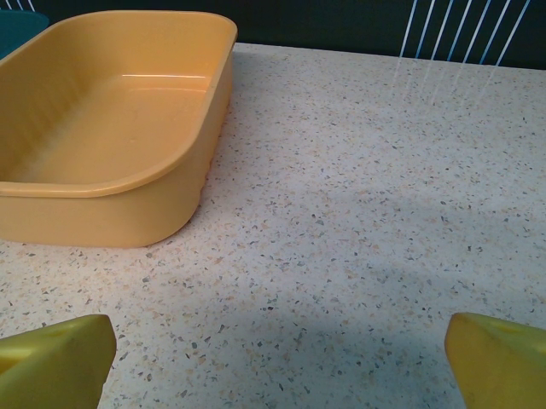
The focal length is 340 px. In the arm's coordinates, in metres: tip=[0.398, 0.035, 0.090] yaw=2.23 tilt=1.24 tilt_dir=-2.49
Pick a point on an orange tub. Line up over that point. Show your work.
Orange tub: at (114, 98)
Where the gripper would land: (275, 407)
Error right in the picture ~ -0.156 m
Error up in the picture ~ 0.260 m
Picture right, in the arm's axes = (cos(yaw), sin(yaw)) = (cos(2.23), sin(2.23)) = (-0.612, 0.790)
Picture up, in the arm's axes = (-sin(yaw), cos(yaw)) = (-0.790, -0.612)
Move = error right * picture right + error up * picture up = -0.156 * (-0.612, 0.790) + 0.260 * (-0.790, -0.612) = (-0.110, -0.282) m
Goal = tip + move = (0.398, 0.035) + (-0.110, -0.282) = (0.288, -0.247) m
Distance to move = sqrt((-0.110)**2 + (-0.282)**2) = 0.303 m
Lined up before moving (within 0.02 m)? 0.303 >= 0.02, so no
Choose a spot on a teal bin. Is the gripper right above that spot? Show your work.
Teal bin: at (20, 25)
Where the gripper would land: (275, 407)
Error right in the picture ~ -0.246 m
Error up in the picture ~ 0.307 m
Picture right, in the arm's axes = (cos(yaw), sin(yaw)) = (cos(2.23), sin(2.23)) = (-0.612, 0.790)
Picture up, in the arm's axes = (-sin(yaw), cos(yaw)) = (-0.790, -0.612)
Move = error right * picture right + error up * picture up = -0.246 * (-0.612, 0.790) + 0.307 * (-0.790, -0.612) = (-0.092, -0.382) m
Goal = tip + move = (0.398, 0.035) + (-0.092, -0.382) = (0.306, -0.347) m
Distance to move = sqrt((-0.092)**2 + (-0.382)**2) = 0.393 m
Lined up (within 0.02 m)? 0.393 >= 0.02, so no
